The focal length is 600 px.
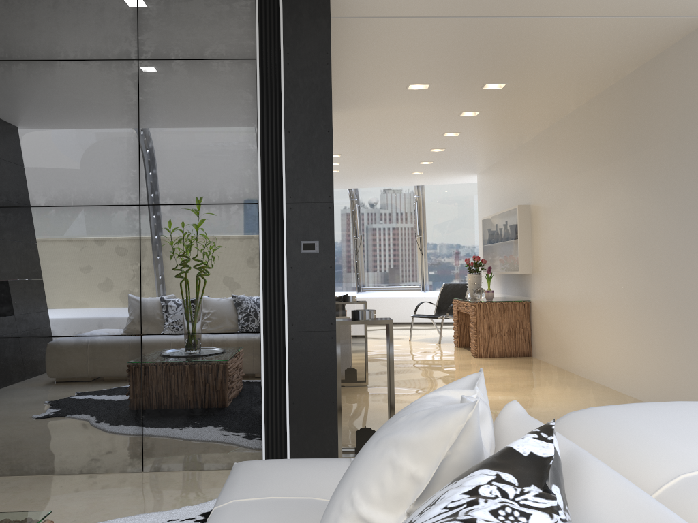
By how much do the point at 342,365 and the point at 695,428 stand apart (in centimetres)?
265

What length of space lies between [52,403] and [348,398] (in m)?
1.76

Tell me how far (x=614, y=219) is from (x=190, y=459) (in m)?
4.35

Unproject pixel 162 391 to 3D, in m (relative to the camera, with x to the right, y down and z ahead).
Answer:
(-1.11, 0.77, 3.60)

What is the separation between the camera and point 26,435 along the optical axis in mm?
3563

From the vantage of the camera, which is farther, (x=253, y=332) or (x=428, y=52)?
(x=428, y=52)

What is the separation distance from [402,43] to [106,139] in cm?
230

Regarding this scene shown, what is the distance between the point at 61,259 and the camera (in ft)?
11.8

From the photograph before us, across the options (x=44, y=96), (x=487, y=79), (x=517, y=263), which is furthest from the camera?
(x=517, y=263)

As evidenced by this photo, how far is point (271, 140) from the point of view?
3664mm

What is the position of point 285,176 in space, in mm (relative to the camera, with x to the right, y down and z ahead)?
(-381, -516, 3649)

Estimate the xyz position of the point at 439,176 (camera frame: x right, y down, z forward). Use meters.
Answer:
(1.66, -1.55, 11.03)

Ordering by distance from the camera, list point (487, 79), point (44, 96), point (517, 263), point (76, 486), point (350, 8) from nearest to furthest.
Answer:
1. point (76, 486)
2. point (44, 96)
3. point (350, 8)
4. point (487, 79)
5. point (517, 263)

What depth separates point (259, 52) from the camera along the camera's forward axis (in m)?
3.66

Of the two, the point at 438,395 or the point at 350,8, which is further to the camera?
the point at 350,8

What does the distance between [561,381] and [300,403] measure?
3641 mm

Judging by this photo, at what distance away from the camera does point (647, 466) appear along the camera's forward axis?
1.03 meters

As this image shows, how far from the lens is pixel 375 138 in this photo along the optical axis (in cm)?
782

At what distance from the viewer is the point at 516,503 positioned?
2.41 ft

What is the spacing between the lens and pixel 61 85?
361 centimetres

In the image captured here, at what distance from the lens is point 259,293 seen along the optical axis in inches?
143

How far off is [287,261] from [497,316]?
5094 millimetres

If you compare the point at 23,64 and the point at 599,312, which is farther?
the point at 599,312
